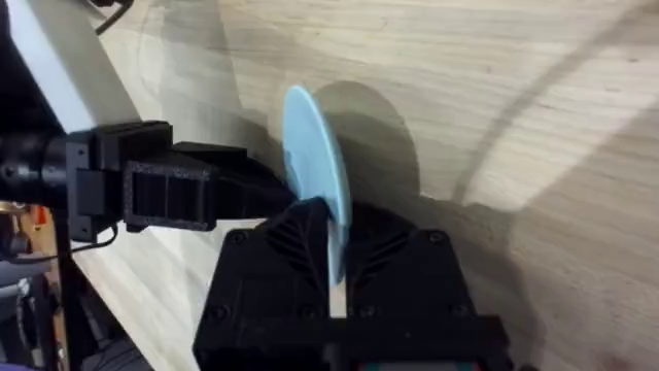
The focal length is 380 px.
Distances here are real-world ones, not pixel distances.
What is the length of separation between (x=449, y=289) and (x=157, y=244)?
41.8 centimetres

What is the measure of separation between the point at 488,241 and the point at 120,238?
0.52 metres

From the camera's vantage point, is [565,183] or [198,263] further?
[198,263]

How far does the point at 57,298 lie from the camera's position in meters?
1.17

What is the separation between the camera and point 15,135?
0.774 ft

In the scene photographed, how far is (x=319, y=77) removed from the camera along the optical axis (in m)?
0.24

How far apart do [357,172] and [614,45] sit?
0.444 feet

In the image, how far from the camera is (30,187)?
0.23m

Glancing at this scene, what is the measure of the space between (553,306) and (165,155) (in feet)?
0.75

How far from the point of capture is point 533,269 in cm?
17.1

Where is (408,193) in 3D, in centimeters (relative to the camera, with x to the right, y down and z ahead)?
(4.1, 0.7, 20.9)

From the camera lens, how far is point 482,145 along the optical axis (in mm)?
177

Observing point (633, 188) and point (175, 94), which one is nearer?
point (633, 188)

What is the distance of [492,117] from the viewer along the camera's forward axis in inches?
6.79

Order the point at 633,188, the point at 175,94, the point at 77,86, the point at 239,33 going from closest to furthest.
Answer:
the point at 633,188, the point at 77,86, the point at 239,33, the point at 175,94

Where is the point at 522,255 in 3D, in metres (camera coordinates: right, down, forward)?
(0.087, 0.035, 0.173)

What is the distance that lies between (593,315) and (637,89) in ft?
0.30

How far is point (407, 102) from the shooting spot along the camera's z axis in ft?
0.66

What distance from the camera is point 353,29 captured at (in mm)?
214

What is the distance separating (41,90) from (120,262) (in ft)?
1.32

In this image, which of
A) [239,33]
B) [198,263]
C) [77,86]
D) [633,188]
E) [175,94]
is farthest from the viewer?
[198,263]

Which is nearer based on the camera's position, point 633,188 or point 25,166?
point 633,188

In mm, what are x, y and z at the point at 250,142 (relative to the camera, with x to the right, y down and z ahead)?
(-65, -29, 296)
